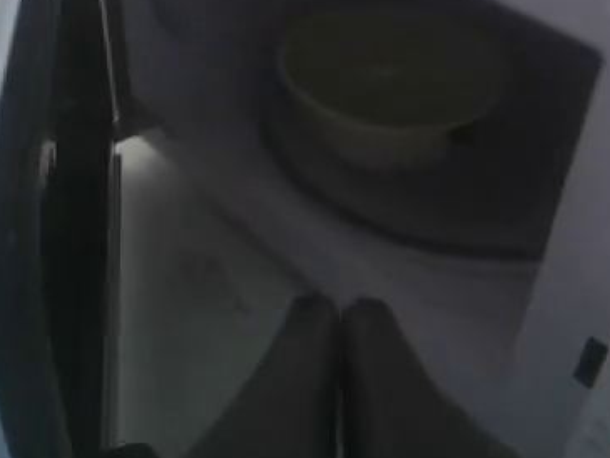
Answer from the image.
[request] How far apart are the surface at [293, 430] and the round turntable near [473, 213] in real space, point to point, in cm? Answer in a sentence.
[reply] The distance from the surface at [293, 430] to the round turntable near [473, 213] is 33.1 cm.
[request] Please report the distance between the lens and the surface at [266, 221]. (Unit: cm) Tell me briefly.
[reply] The surface at [266, 221] sits 41.9 cm from the camera.
[request] Camera-wise, the surface at [388, 188] or the surface at [293, 430], which is closer? Answer in a sentence.
[reply] Between the surface at [388, 188] and the surface at [293, 430], the one closer to the camera is the surface at [293, 430].
[request] How far does the round turntable near [473, 213] lie from the point of view of this shot, in cm? Answer in a sentence.
[reply] From the viewpoint of this photo, the round turntable near [473, 213] is 40.2 cm away.
